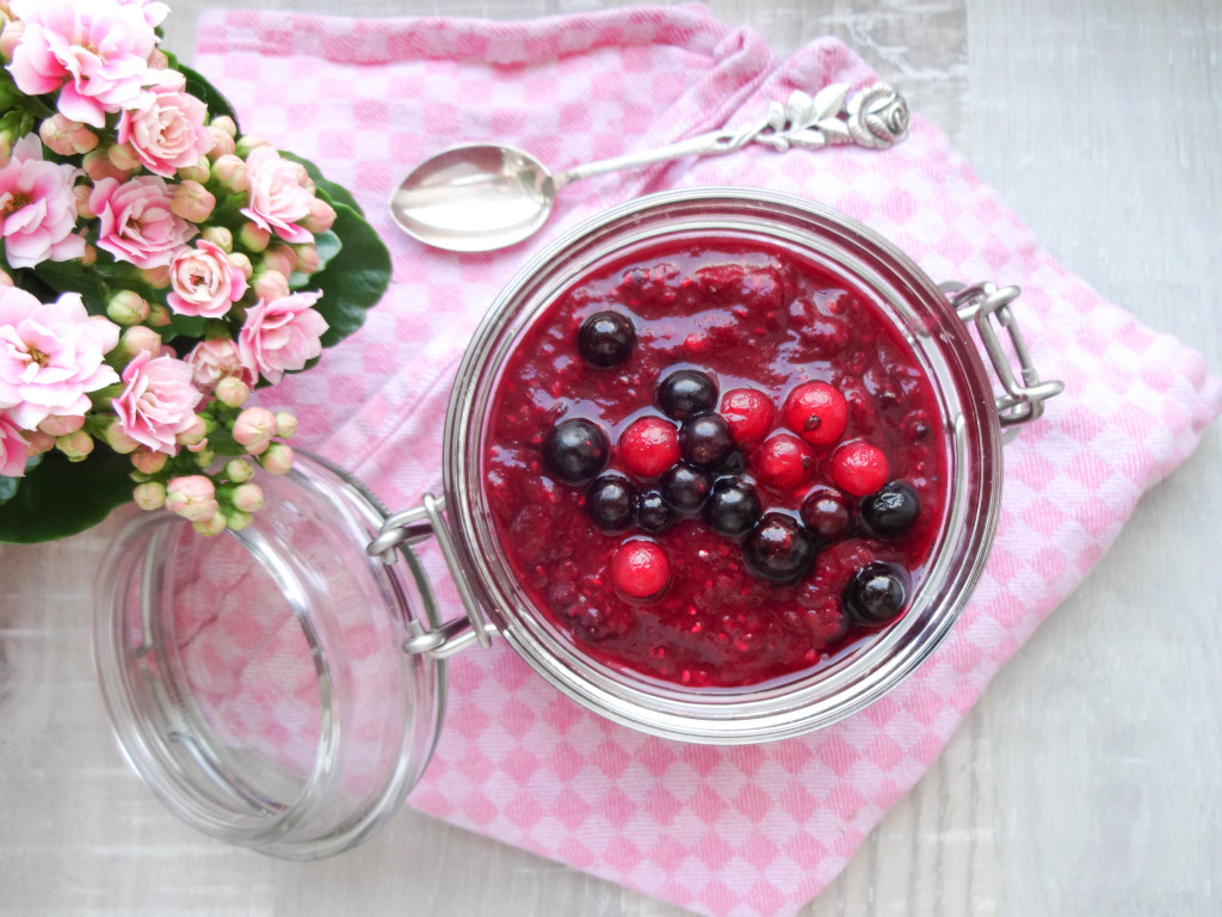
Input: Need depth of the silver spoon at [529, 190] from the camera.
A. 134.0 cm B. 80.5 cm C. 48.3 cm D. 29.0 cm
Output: D. 29.0 cm
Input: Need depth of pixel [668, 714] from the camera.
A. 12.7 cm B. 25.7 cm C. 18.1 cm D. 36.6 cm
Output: B. 25.7 cm
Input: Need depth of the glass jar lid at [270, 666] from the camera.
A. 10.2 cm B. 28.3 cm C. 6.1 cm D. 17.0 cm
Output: B. 28.3 cm
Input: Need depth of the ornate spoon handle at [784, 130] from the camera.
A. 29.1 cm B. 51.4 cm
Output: A. 29.1 cm
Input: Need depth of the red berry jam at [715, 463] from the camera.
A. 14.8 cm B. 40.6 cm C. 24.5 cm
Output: C. 24.5 cm
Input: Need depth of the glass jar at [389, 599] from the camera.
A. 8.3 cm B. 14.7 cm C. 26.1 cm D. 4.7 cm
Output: C. 26.1 cm
